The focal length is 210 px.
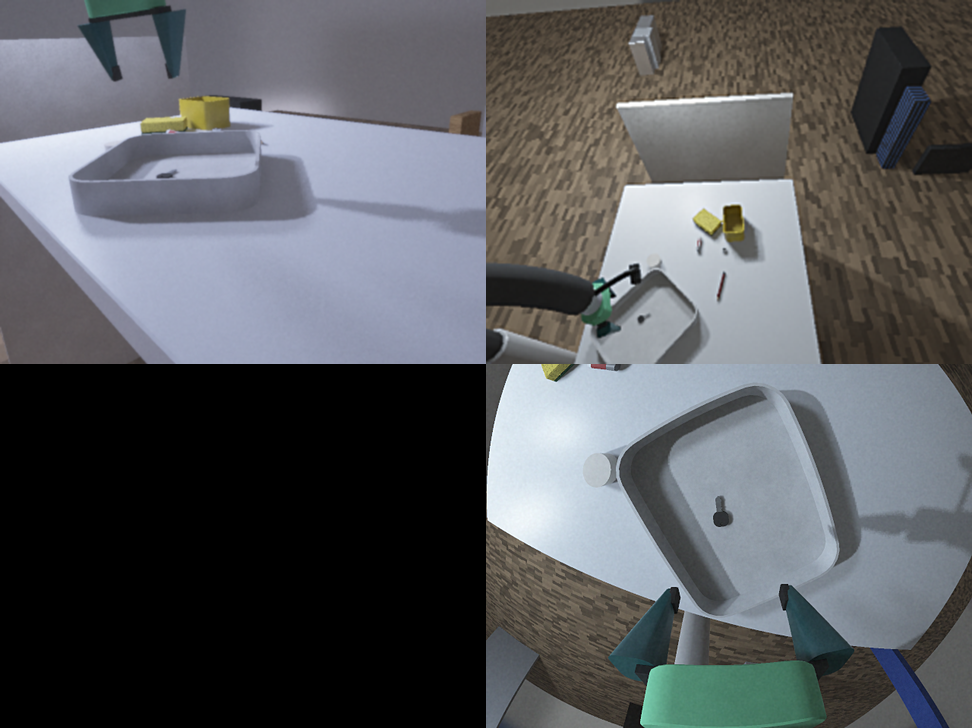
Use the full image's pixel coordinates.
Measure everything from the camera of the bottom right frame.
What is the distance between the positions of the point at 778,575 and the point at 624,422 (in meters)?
0.300

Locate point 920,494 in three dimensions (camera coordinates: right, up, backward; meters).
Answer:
(0.344, 0.093, -0.262)

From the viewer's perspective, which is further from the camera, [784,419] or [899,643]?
[899,643]

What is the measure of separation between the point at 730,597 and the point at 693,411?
256 millimetres

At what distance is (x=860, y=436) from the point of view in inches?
9.07

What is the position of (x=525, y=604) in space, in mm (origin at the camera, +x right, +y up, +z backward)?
(-2027, -587, -1363)

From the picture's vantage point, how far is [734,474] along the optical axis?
9.73 inches

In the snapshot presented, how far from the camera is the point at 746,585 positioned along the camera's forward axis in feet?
1.010

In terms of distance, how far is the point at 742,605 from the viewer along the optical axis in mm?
289

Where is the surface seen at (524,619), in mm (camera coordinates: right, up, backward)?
(-2246, -813, -1447)

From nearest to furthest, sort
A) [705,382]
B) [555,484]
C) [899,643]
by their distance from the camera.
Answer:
[705,382] < [555,484] < [899,643]

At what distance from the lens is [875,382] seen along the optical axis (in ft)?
0.638

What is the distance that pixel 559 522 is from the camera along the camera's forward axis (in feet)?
0.849

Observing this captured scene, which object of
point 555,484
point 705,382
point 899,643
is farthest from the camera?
point 899,643

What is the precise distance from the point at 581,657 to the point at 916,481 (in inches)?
103.92

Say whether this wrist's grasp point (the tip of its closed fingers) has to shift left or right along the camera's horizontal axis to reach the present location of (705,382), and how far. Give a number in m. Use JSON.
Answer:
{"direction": "left", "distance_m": 0.028}

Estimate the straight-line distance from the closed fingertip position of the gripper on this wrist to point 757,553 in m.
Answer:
0.139

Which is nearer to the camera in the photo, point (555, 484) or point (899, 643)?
point (555, 484)

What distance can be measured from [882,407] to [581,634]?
2261 millimetres

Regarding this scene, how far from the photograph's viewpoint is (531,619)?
1439 mm

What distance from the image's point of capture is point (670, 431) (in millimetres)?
223

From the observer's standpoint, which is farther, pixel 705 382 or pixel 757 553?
pixel 757 553

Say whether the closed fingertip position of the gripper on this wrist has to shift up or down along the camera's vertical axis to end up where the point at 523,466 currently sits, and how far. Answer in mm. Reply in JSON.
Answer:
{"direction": "up", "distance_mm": 168}

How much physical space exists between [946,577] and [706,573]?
0.614 metres

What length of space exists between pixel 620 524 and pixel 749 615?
0.242m

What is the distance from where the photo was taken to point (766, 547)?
0.286m

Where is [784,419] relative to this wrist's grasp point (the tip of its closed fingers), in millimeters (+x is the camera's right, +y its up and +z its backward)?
(65, 186, -59)
